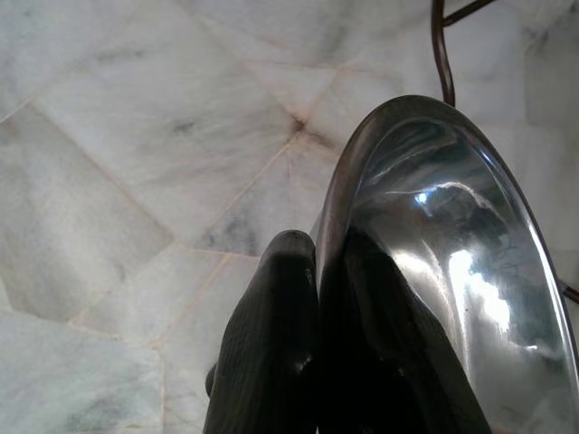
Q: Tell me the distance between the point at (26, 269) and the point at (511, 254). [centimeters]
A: roughly 69.9 centimeters
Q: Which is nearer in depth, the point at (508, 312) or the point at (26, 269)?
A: the point at (508, 312)
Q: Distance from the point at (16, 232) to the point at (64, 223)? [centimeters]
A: roughly 7.4 centimeters
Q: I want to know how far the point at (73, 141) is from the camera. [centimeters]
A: roughly 63.9 centimeters
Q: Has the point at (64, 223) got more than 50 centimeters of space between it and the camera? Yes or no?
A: yes
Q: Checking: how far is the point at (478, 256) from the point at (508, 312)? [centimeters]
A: roughly 3.3 centimeters
